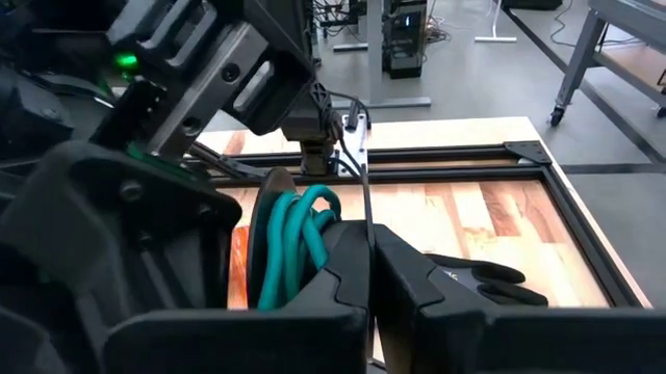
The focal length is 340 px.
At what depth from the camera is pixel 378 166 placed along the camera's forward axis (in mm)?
601

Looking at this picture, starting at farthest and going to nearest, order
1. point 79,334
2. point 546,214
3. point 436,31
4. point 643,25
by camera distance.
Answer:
1. point 436,31
2. point 643,25
3. point 546,214
4. point 79,334

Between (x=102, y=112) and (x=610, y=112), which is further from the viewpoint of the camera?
(x=610, y=112)

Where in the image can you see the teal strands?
(291, 244)

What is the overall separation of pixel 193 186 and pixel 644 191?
2065 mm

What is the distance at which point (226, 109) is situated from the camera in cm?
12.3

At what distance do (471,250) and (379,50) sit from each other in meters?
1.89

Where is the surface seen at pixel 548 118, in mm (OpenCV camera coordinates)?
(1322, -401, 2026)

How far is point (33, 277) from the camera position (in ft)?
0.32

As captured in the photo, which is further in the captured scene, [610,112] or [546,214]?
[610,112]

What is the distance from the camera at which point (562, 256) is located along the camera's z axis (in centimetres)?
44.3

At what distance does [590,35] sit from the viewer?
5.196 ft

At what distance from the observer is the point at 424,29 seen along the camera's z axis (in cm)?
246.3

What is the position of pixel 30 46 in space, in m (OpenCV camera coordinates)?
(-0.127, -0.059, 0.141)

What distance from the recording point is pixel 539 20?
3.25 m

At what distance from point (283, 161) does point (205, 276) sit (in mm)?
538

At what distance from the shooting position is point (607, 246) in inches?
16.98

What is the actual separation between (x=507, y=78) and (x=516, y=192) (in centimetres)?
229.9
